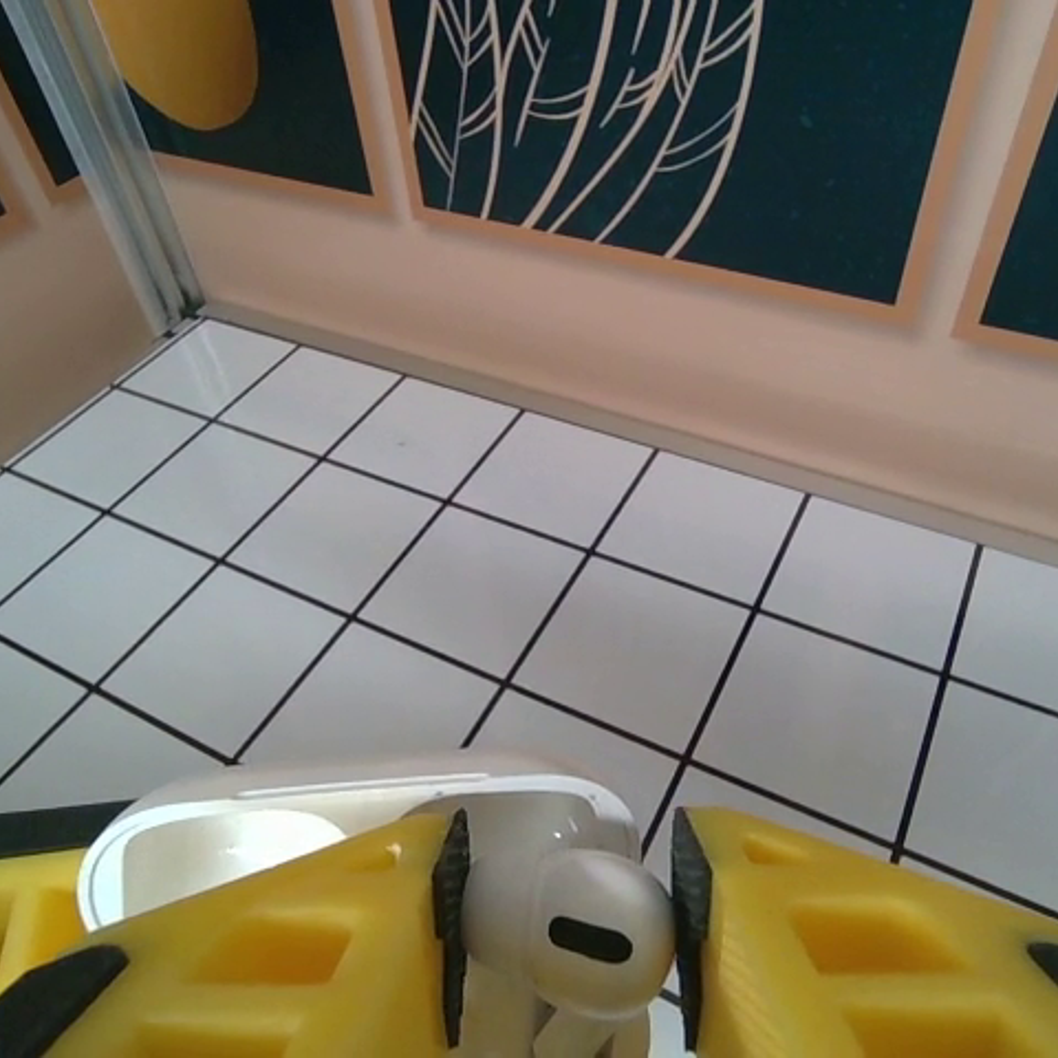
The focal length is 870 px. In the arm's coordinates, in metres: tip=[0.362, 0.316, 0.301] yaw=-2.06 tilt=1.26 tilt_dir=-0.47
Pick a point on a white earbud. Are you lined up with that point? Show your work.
White earbud: at (591, 920)
Where the gripper would land if lowered straight down: (569, 859)
Offset right in the image ≈ 0.003 m
Offset up in the image ≈ -0.008 m
Image right, in the arm's axes = (cos(yaw), sin(yaw)) = (cos(-2.06), sin(-2.06)) = (-0.470, -0.883)
Image up, in the arm's axes = (-sin(yaw), cos(yaw)) = (0.883, -0.470)
Move = offset right × image right + offset up × image up = 0.003 × (-0.470, -0.883) + (-0.008) × (0.883, -0.470) = (-0.008, 0.001) m
Goal = tip + move = (0.362, 0.316) + (-0.008, 0.001) = (0.354, 0.317) m
Length of the move = √((-0.008)² + 0.001²) = 0.008 m
Lined up (within 0.02 m)? 0.008 < 0.02, so yes
